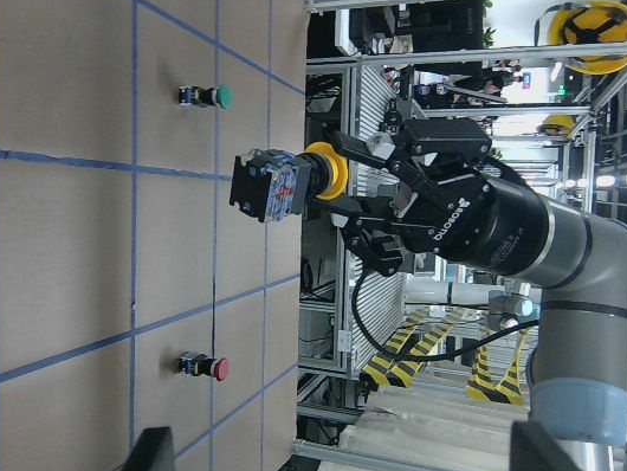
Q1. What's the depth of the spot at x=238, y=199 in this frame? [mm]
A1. 377 mm

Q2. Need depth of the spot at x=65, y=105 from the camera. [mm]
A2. 647 mm

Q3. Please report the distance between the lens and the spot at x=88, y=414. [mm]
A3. 715 mm

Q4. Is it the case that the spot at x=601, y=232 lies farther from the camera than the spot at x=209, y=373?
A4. no

